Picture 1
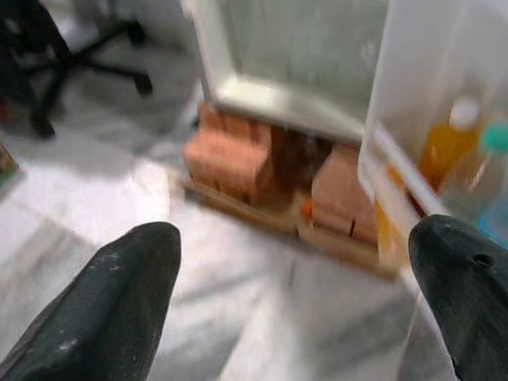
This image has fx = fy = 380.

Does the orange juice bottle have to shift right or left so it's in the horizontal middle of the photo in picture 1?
left
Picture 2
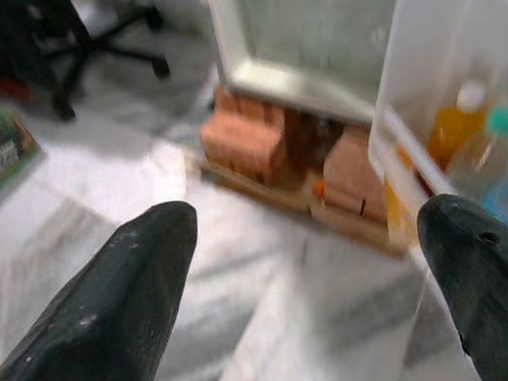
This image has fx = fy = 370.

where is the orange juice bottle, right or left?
right
